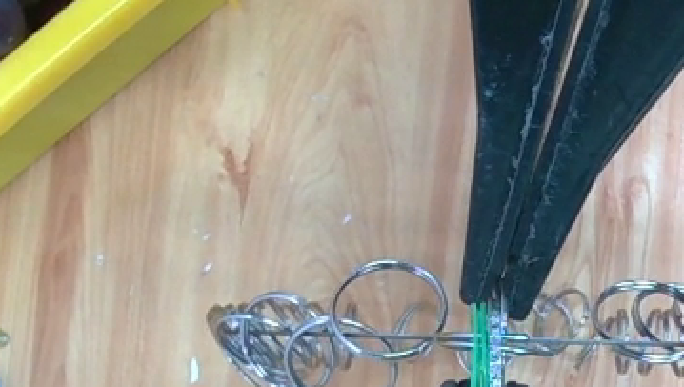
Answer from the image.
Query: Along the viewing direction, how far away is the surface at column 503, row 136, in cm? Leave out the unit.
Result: 12.4
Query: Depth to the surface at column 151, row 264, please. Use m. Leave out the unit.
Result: 0.318
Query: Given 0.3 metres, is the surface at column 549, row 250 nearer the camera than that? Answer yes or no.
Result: yes
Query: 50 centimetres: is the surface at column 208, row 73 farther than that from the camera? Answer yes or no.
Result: no
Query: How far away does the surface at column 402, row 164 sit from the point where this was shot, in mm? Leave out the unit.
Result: 307
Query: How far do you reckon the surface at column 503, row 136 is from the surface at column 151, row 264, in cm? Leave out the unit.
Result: 21.8
